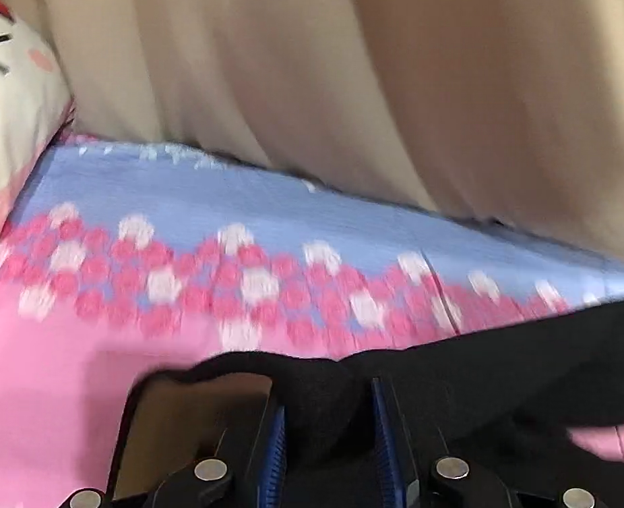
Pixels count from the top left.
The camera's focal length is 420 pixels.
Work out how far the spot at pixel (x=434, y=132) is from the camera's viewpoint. That's 0.391 m.
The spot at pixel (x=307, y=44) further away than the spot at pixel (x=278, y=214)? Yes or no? No
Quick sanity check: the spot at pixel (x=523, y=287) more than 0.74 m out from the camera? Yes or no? No
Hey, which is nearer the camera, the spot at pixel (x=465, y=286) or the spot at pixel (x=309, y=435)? The nearer one is the spot at pixel (x=309, y=435).
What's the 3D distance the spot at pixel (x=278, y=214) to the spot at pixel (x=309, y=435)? Approximately 0.364 m.
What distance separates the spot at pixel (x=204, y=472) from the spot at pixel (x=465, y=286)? Just about 0.440 m.
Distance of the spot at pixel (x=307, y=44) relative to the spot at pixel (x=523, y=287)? ~0.387 m
